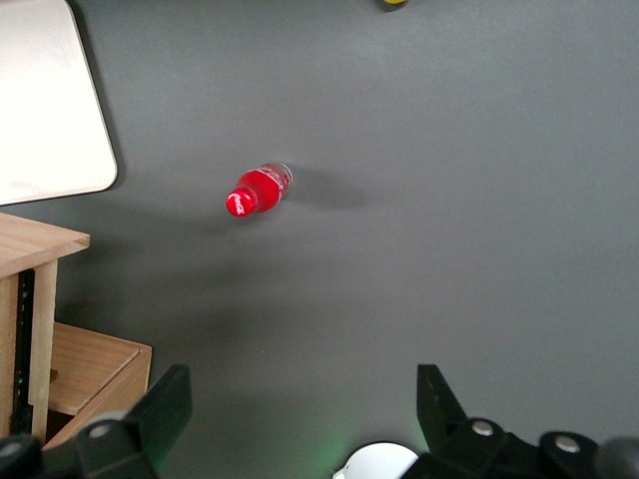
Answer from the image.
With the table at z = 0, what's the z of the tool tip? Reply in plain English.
I'd estimate 43 centimetres.
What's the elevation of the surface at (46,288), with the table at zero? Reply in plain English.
It's 21 centimetres up.
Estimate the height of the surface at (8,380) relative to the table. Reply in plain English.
Its height is 26 centimetres.
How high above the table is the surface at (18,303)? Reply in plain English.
It's 25 centimetres up.
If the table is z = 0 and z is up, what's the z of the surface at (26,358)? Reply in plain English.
It's 24 centimetres up.
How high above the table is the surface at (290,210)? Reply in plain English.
It's 0 centimetres up.
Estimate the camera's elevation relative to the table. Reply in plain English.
It's 56 centimetres up.
